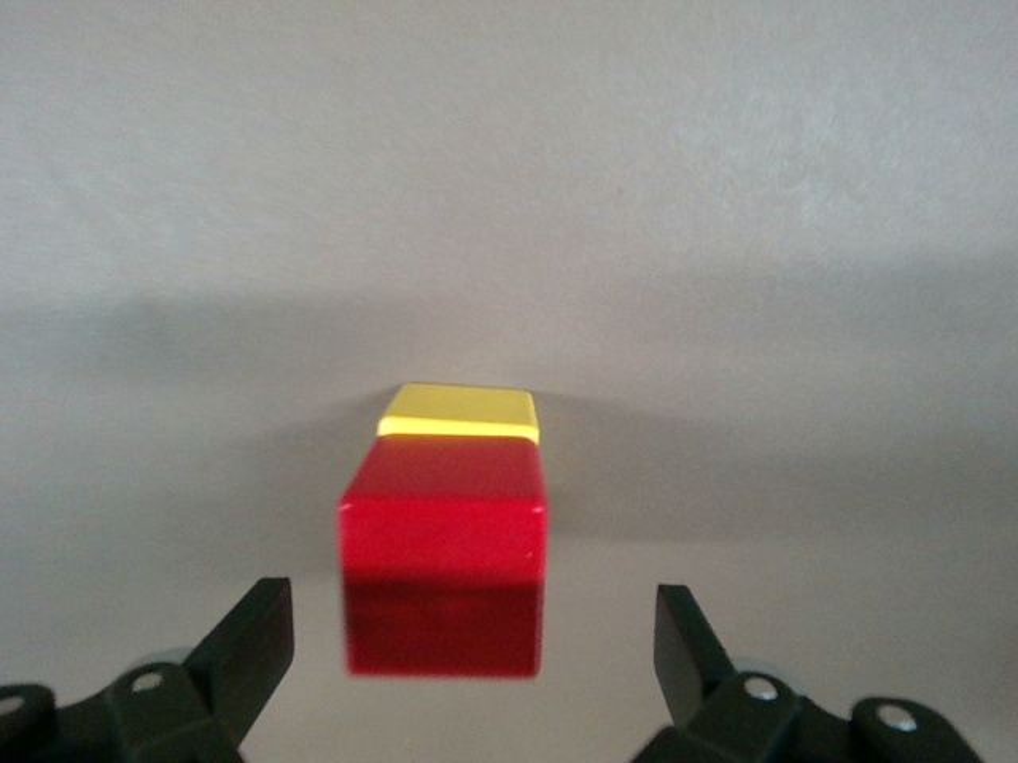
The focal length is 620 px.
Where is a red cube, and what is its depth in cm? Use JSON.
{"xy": [442, 539], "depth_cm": 14.9}
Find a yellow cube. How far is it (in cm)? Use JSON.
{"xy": [460, 409], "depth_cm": 21.2}
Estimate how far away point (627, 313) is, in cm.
23.7
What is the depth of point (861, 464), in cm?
25.1
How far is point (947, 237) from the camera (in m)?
0.23
